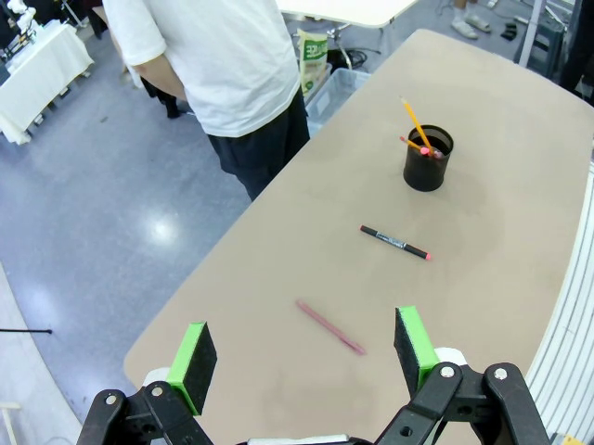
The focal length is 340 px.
[request] Camera distance of the spot at (441, 92)? Answer in cm.
[reply] About 72.9 cm
[request] Estimate the camera's range to the spot at (55, 157). Answer in cm.
[reply] About 246.8 cm
[request] Tell me the distance from the viewpoint to the spot at (464, 82). Answer in cm.
[reply] About 73.7 cm
[request] Assess if the spot at (159, 179) is at a larger distance from the camera than the spot at (565, 166). Reply YES or NO.
[reply] YES
[request] Find the real distance, not the image one, between the spot at (464, 82) and the spot at (55, 157). Answer in cm.
[reply] About 316.9 cm
[request] Tell me the distance from the viewpoint to the spot at (260, 31). Answer in cm.
[reply] About 72.1 cm
[request] Report the depth value at the spot at (206, 125). Answer in cm.
[reply] About 91.1 cm
[request] How far apart, point to point, are the spot at (206, 125) and the spot at (260, 31)? Answer in cm.
[reply] About 31.6 cm
